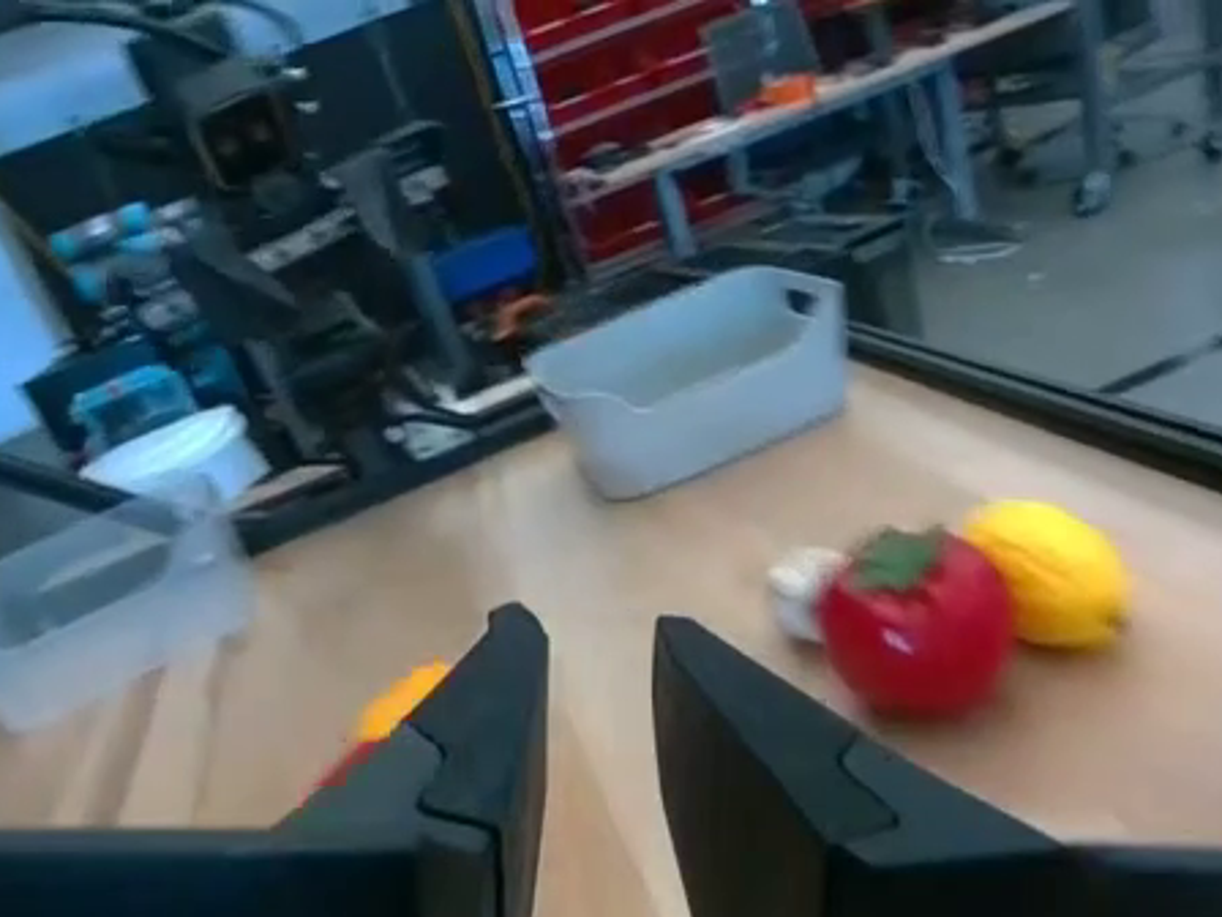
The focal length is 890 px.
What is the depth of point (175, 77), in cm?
45.5
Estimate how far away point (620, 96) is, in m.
3.69
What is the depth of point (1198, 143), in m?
3.48
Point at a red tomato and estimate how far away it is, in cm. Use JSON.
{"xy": [912, 612], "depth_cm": 30.3}
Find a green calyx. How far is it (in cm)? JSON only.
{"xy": [898, 555], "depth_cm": 31.8}
